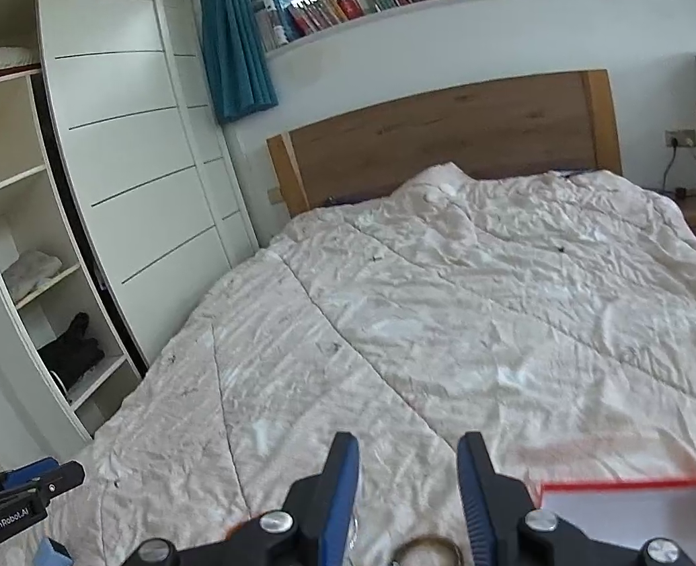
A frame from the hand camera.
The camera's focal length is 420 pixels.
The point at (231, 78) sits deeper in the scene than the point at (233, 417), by 109.4 cm.
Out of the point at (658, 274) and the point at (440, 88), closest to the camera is the point at (658, 274).
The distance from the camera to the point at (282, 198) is 209.7 cm.
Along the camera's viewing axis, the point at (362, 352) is 77.6 cm out.
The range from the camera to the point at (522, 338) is 66.0 cm.
